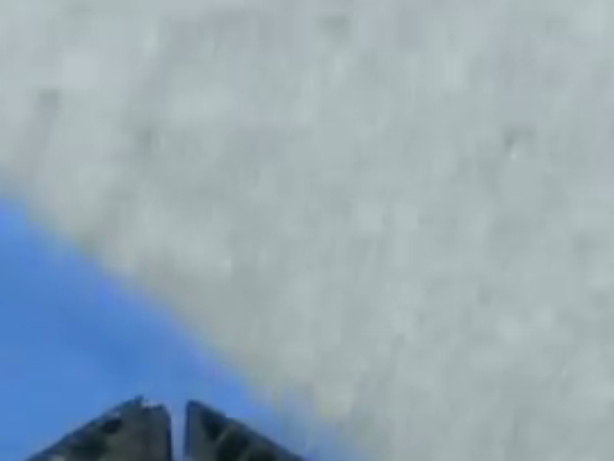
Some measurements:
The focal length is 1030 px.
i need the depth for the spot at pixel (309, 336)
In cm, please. ~18.2 cm
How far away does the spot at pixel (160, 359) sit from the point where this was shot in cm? ~16.7 cm
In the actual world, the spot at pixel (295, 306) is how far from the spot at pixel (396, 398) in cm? ~2.4 cm
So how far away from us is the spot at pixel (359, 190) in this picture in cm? ~19.2 cm
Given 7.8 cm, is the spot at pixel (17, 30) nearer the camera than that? no
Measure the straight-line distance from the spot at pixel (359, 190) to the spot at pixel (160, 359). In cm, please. ~5.0 cm
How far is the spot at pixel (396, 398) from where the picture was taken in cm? ~18.4 cm
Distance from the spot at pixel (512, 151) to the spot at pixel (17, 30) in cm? ~9.4 cm
